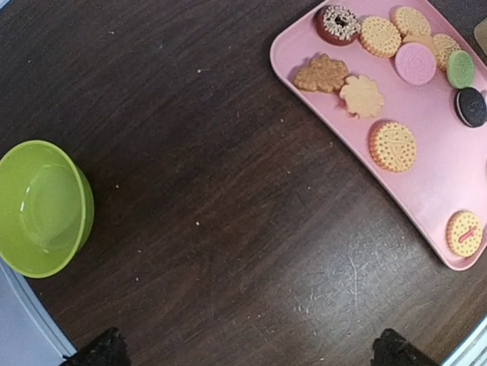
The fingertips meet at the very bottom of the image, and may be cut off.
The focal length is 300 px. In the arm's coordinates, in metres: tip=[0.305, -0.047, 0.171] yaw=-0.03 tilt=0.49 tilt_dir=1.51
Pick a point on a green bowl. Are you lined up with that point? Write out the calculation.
Green bowl: pixel (39, 194)
Spot straight below the gripper: (247, 268)
Gap right in the picture ≈ -0.200 m
Gap up in the picture ≈ 0.062 m
Picture right, in the arm's axes = (cos(yaw), sin(yaw)) = (cos(-0.03), sin(-0.03)) = (1.000, -0.030)
Picture up, in the arm's axes = (-sin(yaw), cos(yaw)) = (0.030, 1.000)
Move = gap right × picture right + gap up × picture up = -0.200 × (1.000, -0.030) + 0.062 × (0.030, 1.000) = (-0.198, 0.068) m
Goal = tip + move = (0.305, -0.047) + (-0.198, 0.068) = (0.107, 0.021) m
Distance to move = √((-0.198)² + 0.068²) = 0.209 m
Lined up (within 0.02 m)? 0.209 ≥ 0.02, so no
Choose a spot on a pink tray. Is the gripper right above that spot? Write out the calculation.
Pink tray: pixel (448, 181)
Spot straight below the gripper: (247, 268)
Gap right in the picture ≈ 0.208 m
Gap up in the picture ≈ 0.079 m
Picture right, in the arm's axes = (cos(yaw), sin(yaw)) = (cos(-0.03), sin(-0.03)) = (1.000, -0.030)
Picture up, in the arm's axes = (-sin(yaw), cos(yaw)) = (0.030, 1.000)
Move = gap right × picture right + gap up × picture up = 0.208 × (1.000, -0.030) + 0.079 × (0.030, 1.000) = (0.210, 0.073) m
Goal = tip + move = (0.305, -0.047) + (0.210, 0.073) = (0.515, 0.026) m
Distance to move = √(0.210² + 0.073²) = 0.222 m
Lined up (within 0.02 m)? 0.222 ≥ 0.02, so no
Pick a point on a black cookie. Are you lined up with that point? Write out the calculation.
Black cookie: pixel (469, 101)
Spot straight below the gripper: (247, 268)
Gap right in the picture ≈ 0.244 m
Gap up in the picture ≈ 0.167 m
Picture right, in the arm's axes = (cos(yaw), sin(yaw)) = (cos(-0.03), sin(-0.03)) = (1.000, -0.030)
Picture up, in the arm's axes = (-sin(yaw), cos(yaw)) = (0.030, 1.000)
Move = gap right × picture right + gap up × picture up = 0.244 × (1.000, -0.030) + 0.167 × (0.030, 1.000) = (0.249, 0.160) m
Goal = tip + move = (0.305, -0.047) + (0.249, 0.160) = (0.554, 0.113) m
Distance to move = √(0.249² + 0.160²) = 0.296 m
Lined up (within 0.02 m)? 0.296 ≥ 0.02, so no
